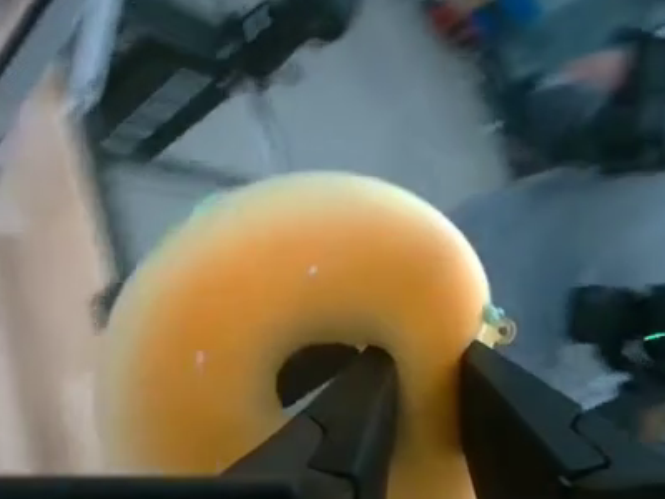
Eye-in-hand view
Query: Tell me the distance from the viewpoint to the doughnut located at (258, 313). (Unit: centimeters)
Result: around 10.1 centimeters
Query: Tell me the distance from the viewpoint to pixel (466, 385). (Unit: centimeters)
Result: around 9.2 centimeters
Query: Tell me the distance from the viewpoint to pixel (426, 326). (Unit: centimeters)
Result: around 10.0 centimeters
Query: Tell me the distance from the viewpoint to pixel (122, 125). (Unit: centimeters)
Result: around 67.1 centimeters
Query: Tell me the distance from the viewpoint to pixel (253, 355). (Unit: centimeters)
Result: around 10.1 centimeters
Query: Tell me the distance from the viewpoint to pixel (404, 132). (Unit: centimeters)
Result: around 328.6 centimeters
